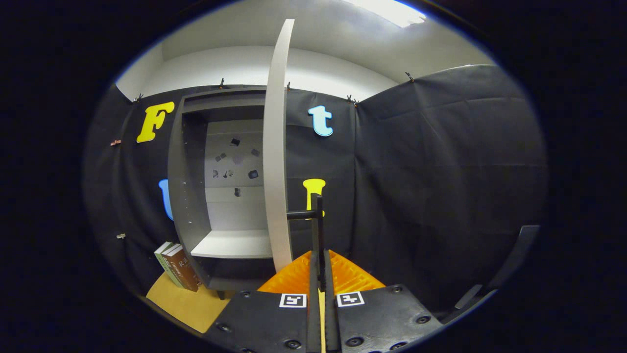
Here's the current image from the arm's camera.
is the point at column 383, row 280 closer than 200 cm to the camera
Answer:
Yep.
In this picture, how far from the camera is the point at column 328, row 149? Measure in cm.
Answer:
127.2 cm.
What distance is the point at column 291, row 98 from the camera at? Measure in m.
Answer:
1.077 m.
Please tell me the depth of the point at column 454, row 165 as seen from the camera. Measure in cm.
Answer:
59.2 cm.
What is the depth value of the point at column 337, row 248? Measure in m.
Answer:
1.404 m.
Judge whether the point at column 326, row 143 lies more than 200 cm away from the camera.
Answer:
Nope.
